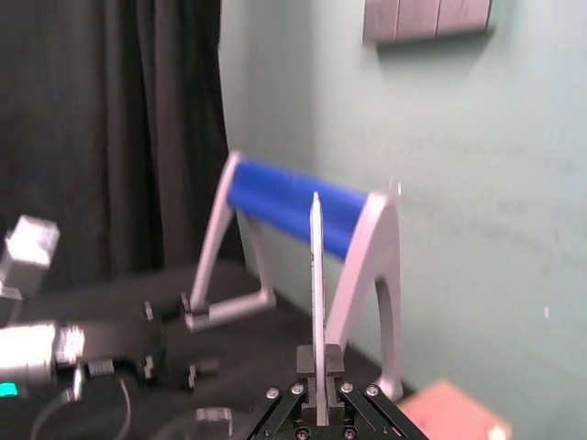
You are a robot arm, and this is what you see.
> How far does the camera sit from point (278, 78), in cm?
105.3 centimeters.
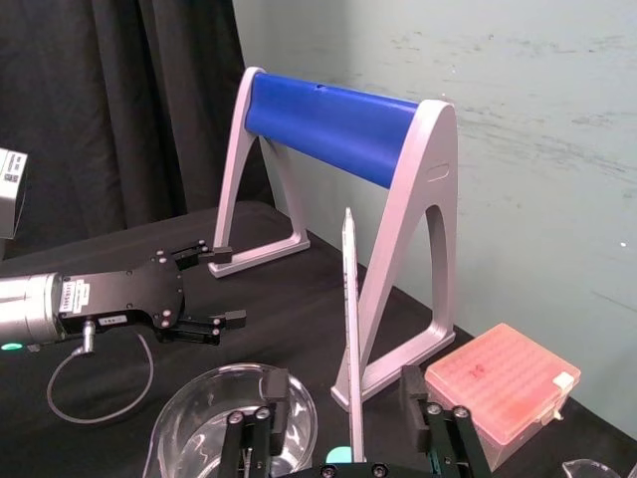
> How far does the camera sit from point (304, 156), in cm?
113.0 centimeters.
